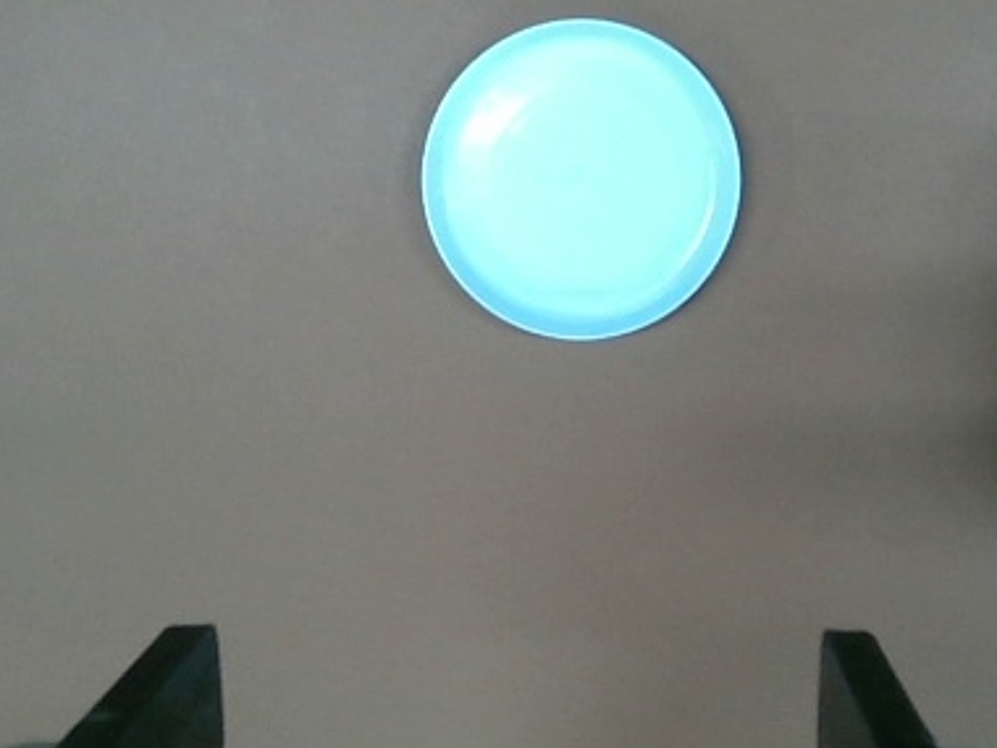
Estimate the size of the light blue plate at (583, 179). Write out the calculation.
Physical span ≈ 18.5 cm
Edge pixels: (581, 22), (581, 339)
Span in pixels = 339 - 22 = 317 px
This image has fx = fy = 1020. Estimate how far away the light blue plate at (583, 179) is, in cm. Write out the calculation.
Distance = focal length * physical span / span in pixels = 1020 * 18.5 / 317 = 59.5 cm
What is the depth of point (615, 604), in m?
0.65
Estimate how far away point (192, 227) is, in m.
0.63
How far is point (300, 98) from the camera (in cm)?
61.3
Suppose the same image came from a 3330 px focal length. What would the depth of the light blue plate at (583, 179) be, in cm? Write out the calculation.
Distance = focal length * physical span / span in pixels = 3330 * 18.5 / 317 = 194.3 cm
